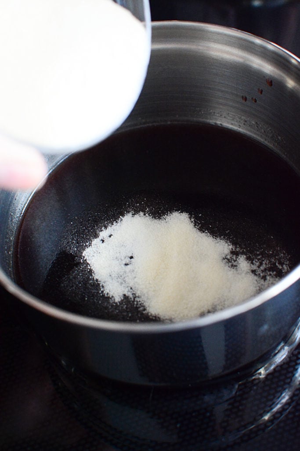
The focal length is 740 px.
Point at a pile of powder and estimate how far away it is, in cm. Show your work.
Position in the image: (171, 266)
Opposite edges: (87, 248), (265, 287)
Span in pixels = √((265 − 87)² + (287 − 248)²) = 182 px
Actual span ≈ 10.5 cm
Depth = focal length × actual span / span in pixels = 740 × 10.5 / 182 = 42.7 cm
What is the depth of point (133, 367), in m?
0.35
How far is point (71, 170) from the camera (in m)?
0.51
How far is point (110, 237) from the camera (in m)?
0.45
